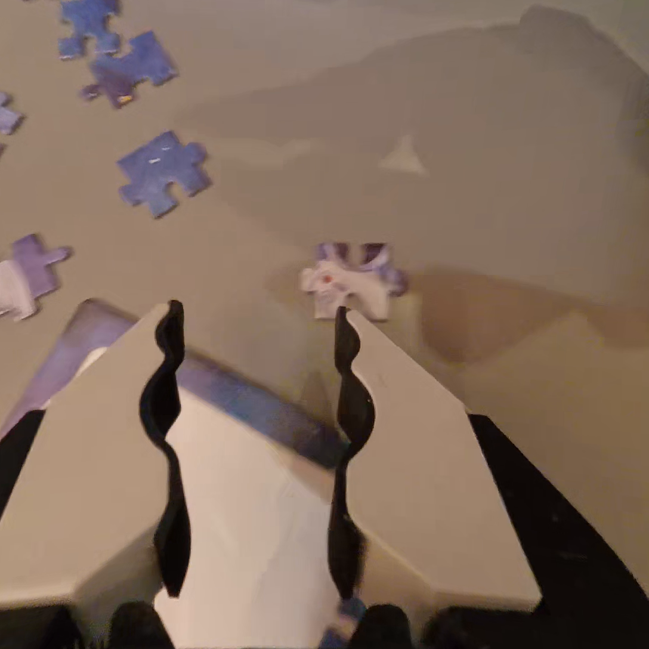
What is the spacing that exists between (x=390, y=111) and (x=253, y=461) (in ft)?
0.50

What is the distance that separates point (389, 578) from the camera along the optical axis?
0.221 ft

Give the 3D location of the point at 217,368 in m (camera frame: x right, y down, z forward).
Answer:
(-0.043, 0.018, 0.178)

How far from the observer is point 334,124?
0.21m

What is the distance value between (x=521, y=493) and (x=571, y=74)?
0.657 ft

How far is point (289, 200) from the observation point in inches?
7.82

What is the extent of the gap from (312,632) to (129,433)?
0.376ft

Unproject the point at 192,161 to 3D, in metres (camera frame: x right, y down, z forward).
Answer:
(-0.057, -0.067, 0.201)

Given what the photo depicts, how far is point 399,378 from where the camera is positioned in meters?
0.11

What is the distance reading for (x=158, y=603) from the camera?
153 mm

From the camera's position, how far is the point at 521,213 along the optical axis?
0.660 feet

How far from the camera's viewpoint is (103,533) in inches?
2.53

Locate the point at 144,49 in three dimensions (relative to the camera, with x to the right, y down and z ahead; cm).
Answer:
(-8.2, -12.0, 21.4)

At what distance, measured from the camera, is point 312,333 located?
0.18 meters

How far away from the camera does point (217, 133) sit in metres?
0.21
